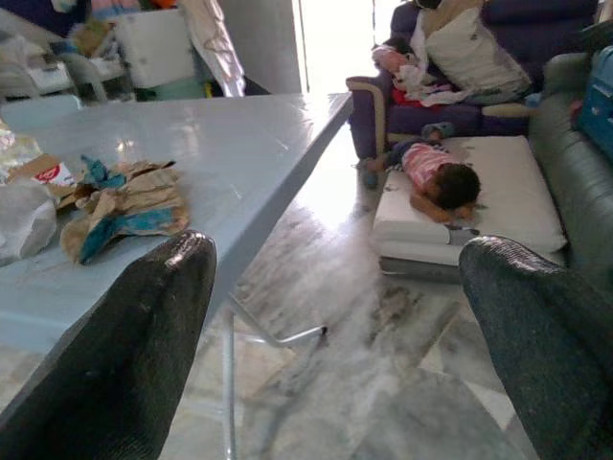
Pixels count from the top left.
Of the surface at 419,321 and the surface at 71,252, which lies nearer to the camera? the surface at 71,252
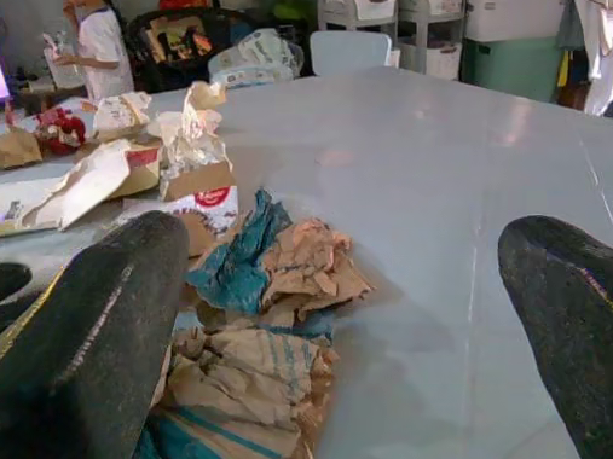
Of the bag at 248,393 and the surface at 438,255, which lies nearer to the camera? the bag at 248,393
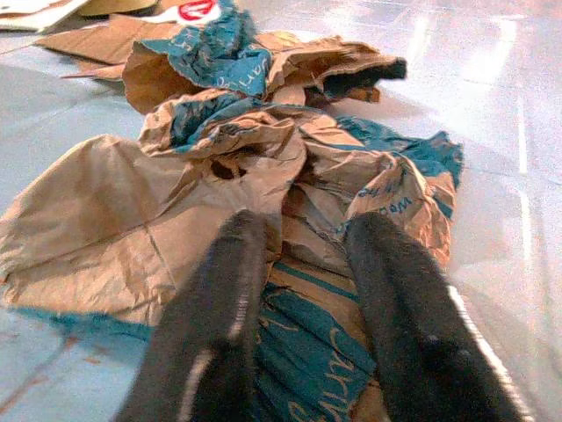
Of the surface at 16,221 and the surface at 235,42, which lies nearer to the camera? the surface at 16,221
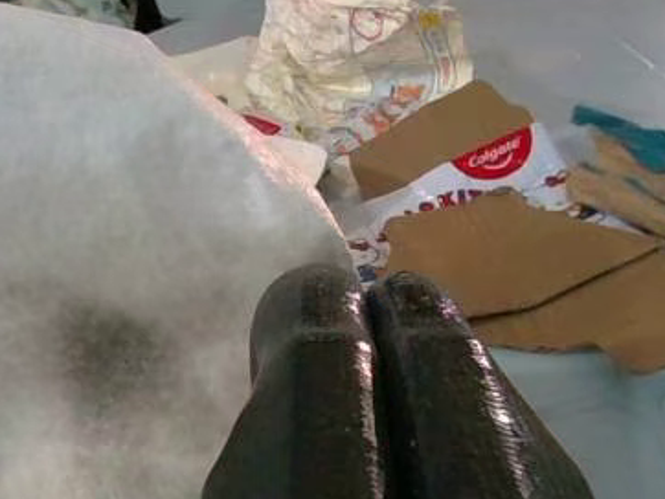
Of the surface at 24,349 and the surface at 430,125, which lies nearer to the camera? the surface at 24,349
